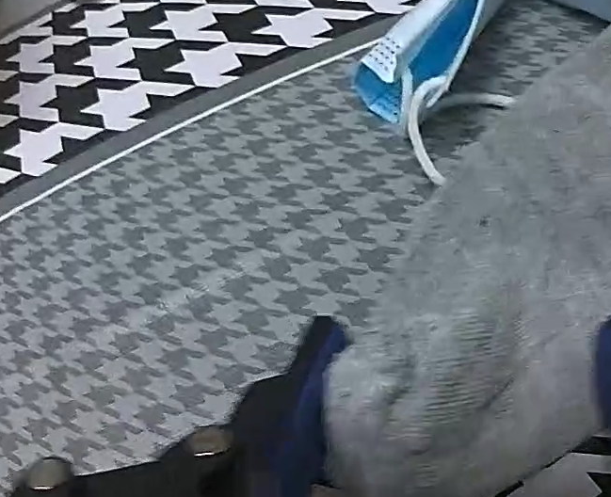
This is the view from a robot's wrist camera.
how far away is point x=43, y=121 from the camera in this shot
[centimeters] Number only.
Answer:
20.5
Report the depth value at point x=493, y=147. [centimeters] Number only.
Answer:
12.2
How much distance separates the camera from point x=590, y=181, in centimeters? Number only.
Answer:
10.9
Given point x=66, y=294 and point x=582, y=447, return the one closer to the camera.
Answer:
point x=582, y=447
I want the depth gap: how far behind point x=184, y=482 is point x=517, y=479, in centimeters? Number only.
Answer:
2.9
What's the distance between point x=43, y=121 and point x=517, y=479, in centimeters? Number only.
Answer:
19.7
